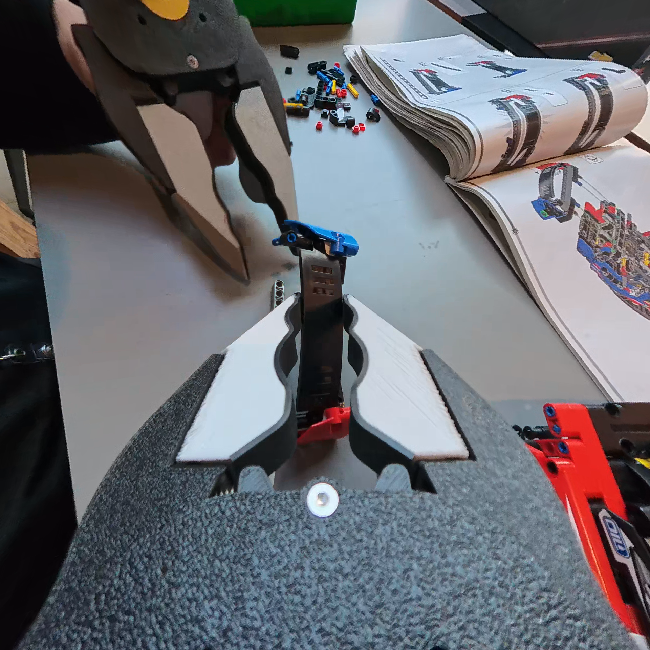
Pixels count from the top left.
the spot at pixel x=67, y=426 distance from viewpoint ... 6.1 inches
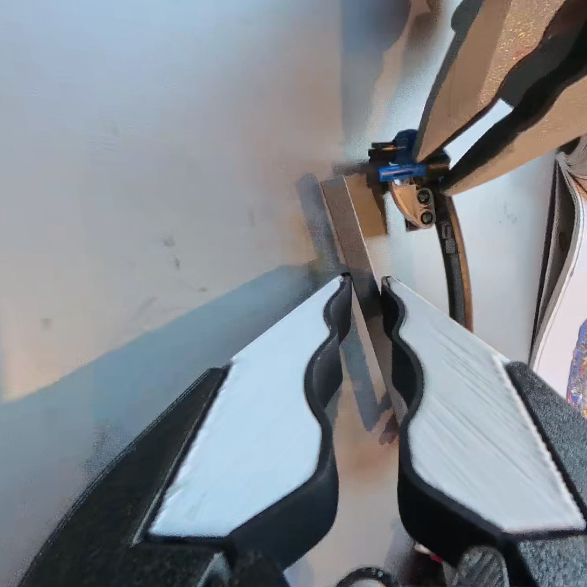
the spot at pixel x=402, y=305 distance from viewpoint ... 4.5 inches
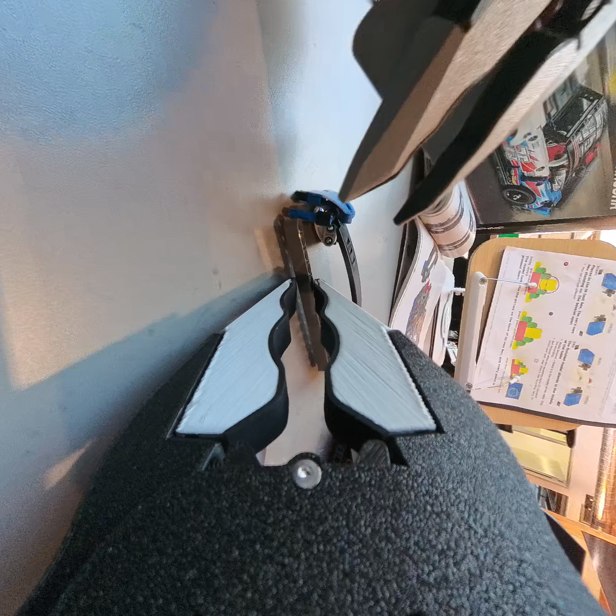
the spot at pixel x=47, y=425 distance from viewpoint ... 3.0 inches
